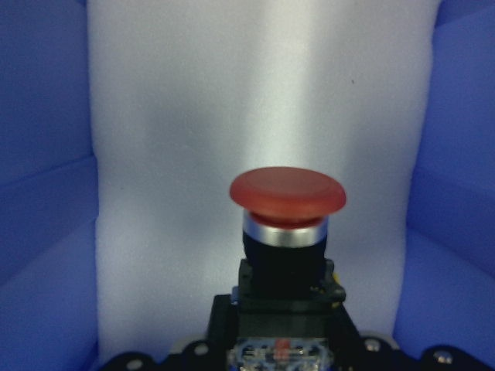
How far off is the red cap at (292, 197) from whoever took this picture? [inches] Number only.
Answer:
4.7
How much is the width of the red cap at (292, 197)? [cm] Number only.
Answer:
4.0
